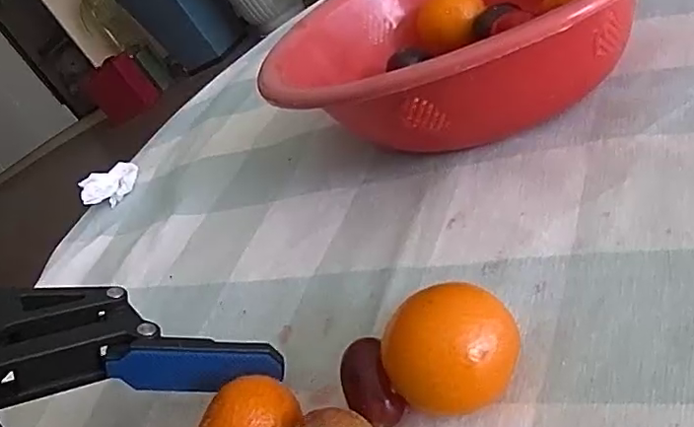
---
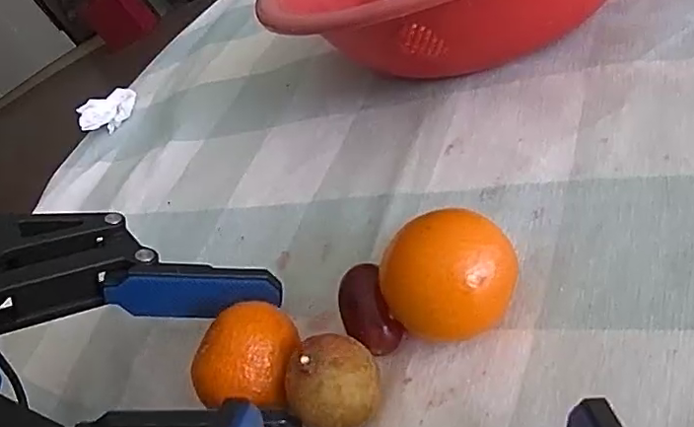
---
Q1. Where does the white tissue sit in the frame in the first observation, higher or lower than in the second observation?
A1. lower

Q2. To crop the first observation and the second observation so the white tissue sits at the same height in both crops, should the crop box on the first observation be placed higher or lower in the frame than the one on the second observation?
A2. lower

